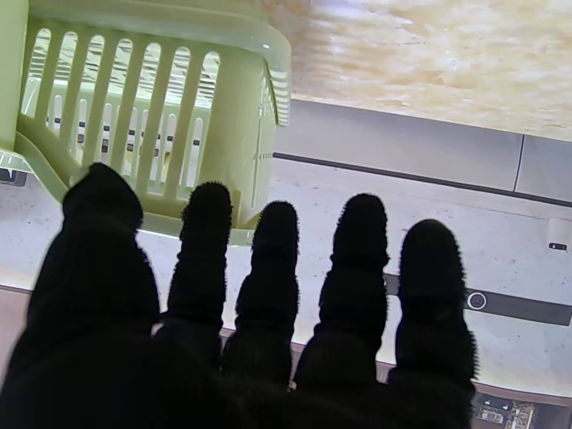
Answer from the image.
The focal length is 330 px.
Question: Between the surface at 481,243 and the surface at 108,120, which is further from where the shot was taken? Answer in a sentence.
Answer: Measured from the camera, the farther of the surface at 108,120 and the surface at 481,243 is the surface at 481,243.

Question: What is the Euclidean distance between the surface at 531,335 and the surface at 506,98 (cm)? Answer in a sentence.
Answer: The actual distance between the surface at 531,335 and the surface at 506,98 is close to 43 cm.

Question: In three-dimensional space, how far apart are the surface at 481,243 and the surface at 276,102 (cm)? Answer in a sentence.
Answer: Going straight from the surface at 481,243 to the surface at 276,102 covers 44 cm.

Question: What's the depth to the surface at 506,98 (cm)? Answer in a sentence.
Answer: The camera's distance to the surface at 506,98 comes out to 38 cm.

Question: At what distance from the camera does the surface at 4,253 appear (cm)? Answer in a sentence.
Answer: The range from the camera to the surface at 4,253 is 58 cm.

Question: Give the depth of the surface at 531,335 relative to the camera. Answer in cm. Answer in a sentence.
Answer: The camera's distance to the surface at 531,335 comes out to 58 cm.

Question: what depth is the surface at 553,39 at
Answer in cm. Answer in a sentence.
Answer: The distance from the camera to the surface at 553,39 is 26 cm.

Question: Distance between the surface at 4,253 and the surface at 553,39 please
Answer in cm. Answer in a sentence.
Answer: As the crow flies, the surface at 4,253 to the surface at 553,39 is 83 cm.

